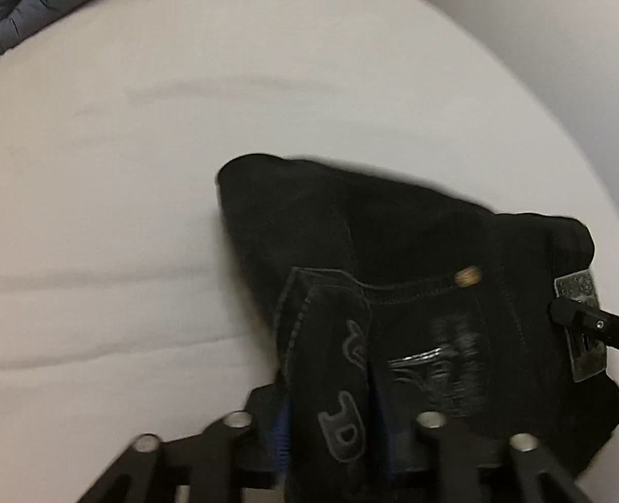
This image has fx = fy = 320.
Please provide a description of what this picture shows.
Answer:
A folded black garment with pale stitching, printed lettering and a patch lies on a white fabric surface, with black gripper parts visible at the lower and right edges.
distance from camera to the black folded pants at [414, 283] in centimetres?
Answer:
15
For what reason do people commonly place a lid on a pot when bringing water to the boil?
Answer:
A lid traps heat, so the water boils more quickly.
